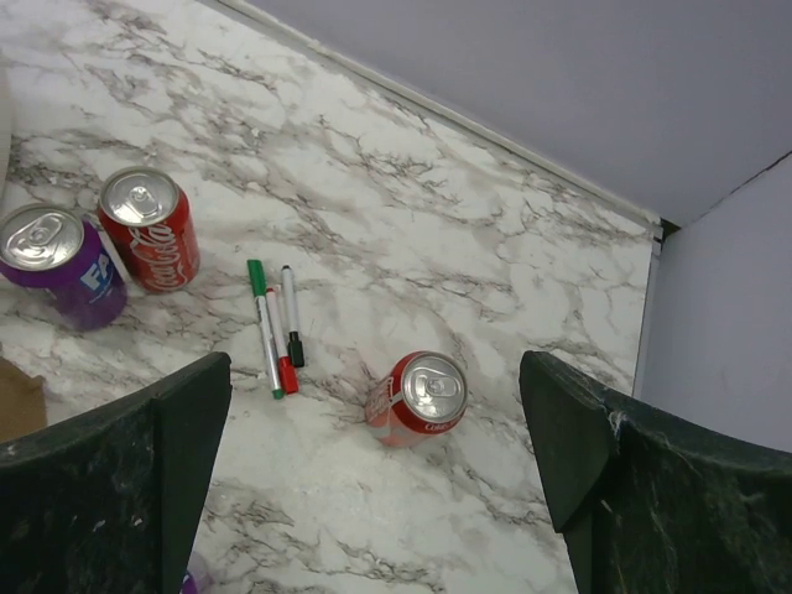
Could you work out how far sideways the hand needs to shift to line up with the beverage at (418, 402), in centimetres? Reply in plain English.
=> Close to 2.3cm to the right.
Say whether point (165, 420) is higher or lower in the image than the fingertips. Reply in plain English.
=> In the image, point (165, 420) appears lower than the fingertips.
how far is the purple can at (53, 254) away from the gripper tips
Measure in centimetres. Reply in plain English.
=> Roughly 29.7cm.
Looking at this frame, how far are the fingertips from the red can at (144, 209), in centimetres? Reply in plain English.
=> About 29.0cm from the red can at (144, 209).
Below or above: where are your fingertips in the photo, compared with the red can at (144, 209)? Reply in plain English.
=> The fingertips appear below the red can at (144, 209) in the photo.
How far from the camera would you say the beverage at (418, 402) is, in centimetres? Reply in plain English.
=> 35.8cm.
